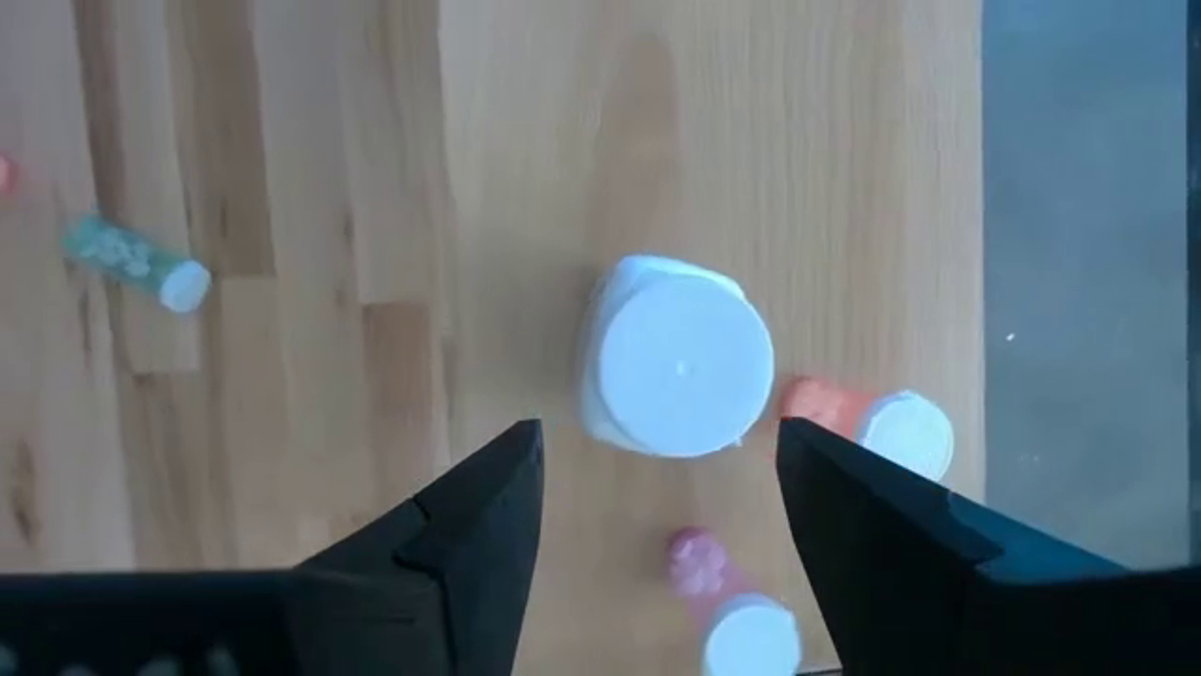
**To blur out the bottle seen at 102,245 for privacy, which half of the image can stay sharp, right or left?
A) right B) left**
A

**Is the round white cap seen at 685,359's center x pixel coordinate less than the bottle seen at 102,245's?
A) yes B) no**
B

**Which wording, farther from or closer to, turns 'the round white cap seen at 685,359 is ___ the lens than the bottle seen at 102,245' into a correct statement?
A) closer to B) farther from**
A

**With a gradient filter shading the lower part of the frame, which of the bottle seen at 102,245 or the round white cap seen at 685,359 receives heavier shading?
A) the bottle B) the round white cap**
B

**Scrolling through this picture from its upper end, which of the round white cap seen at 685,359 or the bottle seen at 102,245 do you come across first?
A) the bottle B) the round white cap**
A

**If someone denied that the round white cap seen at 685,359 is nearer the camera than the bottle seen at 102,245, would they be right or wrong?
A) right B) wrong**
B

